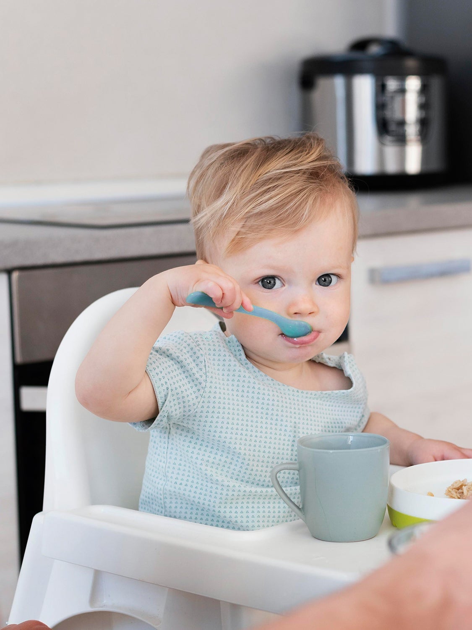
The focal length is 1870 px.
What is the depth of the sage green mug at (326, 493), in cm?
120.5
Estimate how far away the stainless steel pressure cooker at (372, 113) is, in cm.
273.6
